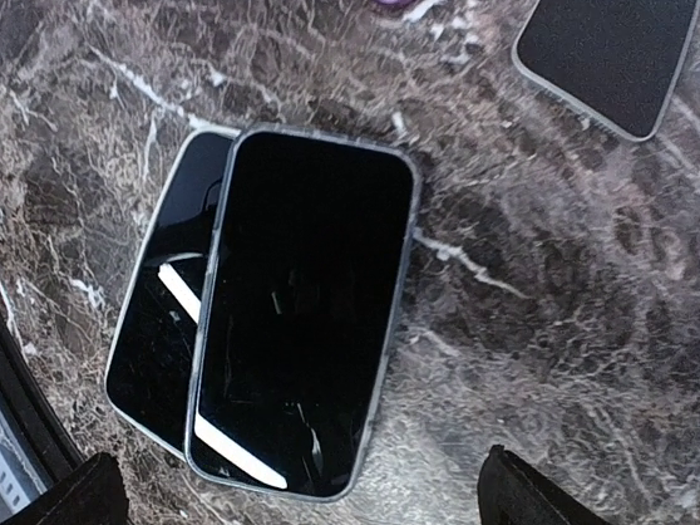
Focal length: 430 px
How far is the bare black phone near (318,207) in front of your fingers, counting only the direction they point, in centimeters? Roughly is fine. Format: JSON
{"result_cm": 9}
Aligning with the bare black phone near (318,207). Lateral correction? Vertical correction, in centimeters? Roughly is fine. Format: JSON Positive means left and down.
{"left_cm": -1, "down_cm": -4}
